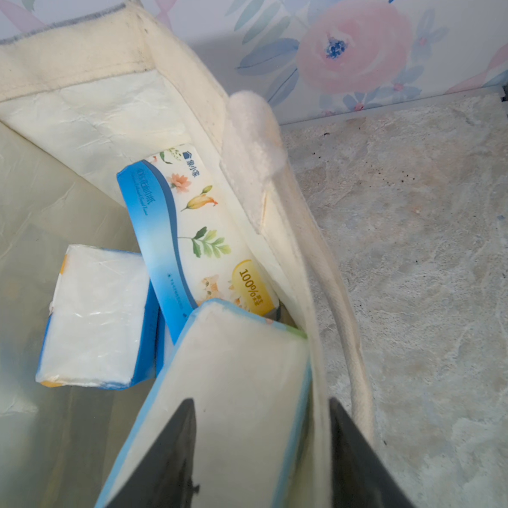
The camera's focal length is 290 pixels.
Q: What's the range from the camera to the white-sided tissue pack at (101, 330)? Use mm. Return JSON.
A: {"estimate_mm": 207}
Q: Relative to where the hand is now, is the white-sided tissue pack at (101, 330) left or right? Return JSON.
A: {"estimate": "left"}
